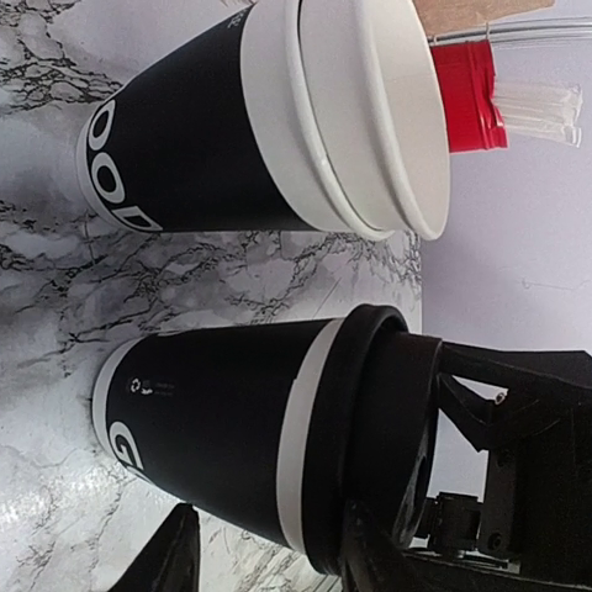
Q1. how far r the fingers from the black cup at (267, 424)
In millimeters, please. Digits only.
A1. 25

